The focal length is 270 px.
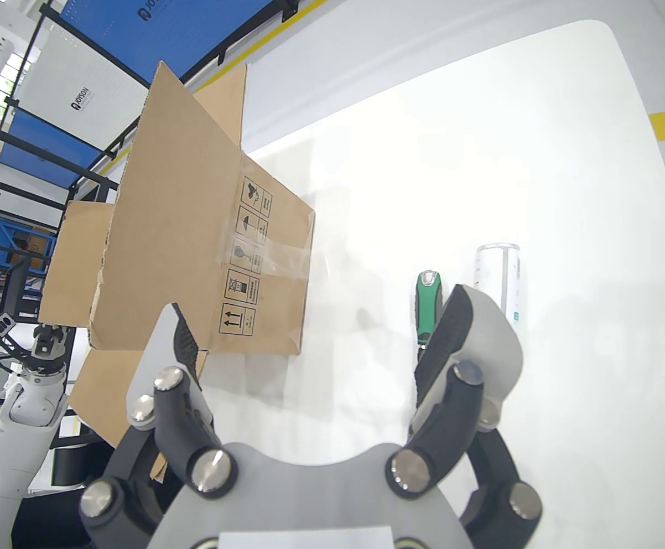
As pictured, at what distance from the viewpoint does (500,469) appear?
0.234ft

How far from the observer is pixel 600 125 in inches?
10.58

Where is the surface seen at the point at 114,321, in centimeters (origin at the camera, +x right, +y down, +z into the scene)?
(-15.7, 3.5, 18.2)

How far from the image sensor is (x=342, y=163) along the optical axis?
1.436 ft

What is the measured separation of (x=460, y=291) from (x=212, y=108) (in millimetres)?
393

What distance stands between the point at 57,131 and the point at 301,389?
4.269 metres

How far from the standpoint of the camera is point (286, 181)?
0.496m

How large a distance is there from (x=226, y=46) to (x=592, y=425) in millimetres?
3037

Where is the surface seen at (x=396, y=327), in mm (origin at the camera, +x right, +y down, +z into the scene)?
(79, 70, 336)

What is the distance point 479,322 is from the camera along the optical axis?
0.082 m

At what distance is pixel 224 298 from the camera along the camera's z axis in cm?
28.4

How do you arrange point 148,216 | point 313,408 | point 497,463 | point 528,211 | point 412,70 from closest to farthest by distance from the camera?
1. point 497,463
2. point 148,216
3. point 528,211
4. point 313,408
5. point 412,70

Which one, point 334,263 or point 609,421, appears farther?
point 334,263

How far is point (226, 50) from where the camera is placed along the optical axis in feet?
7.199

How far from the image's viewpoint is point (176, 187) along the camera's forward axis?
0.228m

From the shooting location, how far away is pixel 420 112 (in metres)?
0.385

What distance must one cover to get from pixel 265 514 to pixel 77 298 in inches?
22.26

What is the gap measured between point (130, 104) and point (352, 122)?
11.013 feet

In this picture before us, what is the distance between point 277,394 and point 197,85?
10.013 ft

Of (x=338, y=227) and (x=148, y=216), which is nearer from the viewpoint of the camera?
(x=148, y=216)

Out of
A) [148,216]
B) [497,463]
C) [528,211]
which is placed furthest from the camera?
[528,211]

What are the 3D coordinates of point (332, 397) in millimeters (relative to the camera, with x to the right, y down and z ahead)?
(-2, 168, 357)

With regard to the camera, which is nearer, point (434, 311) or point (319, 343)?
point (434, 311)
